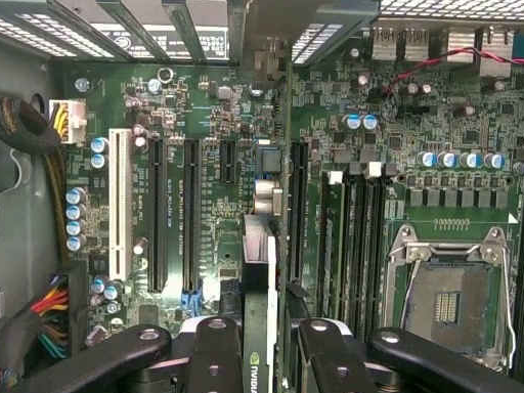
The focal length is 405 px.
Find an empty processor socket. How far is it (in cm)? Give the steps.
Pixel: (447, 302)
Edge pixels: (383, 294), (506, 297)
Size in the image = sqrt((506 - 383)**2 + (297 - 294)**2) = 123 px
Physical size ~ 7.7 cm
Depth = focal length * physical size / size in the image = 405 * 7.7 / 123 = 25.4 cm
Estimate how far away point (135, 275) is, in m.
0.239
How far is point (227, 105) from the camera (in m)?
0.234
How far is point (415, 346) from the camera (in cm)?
9.5
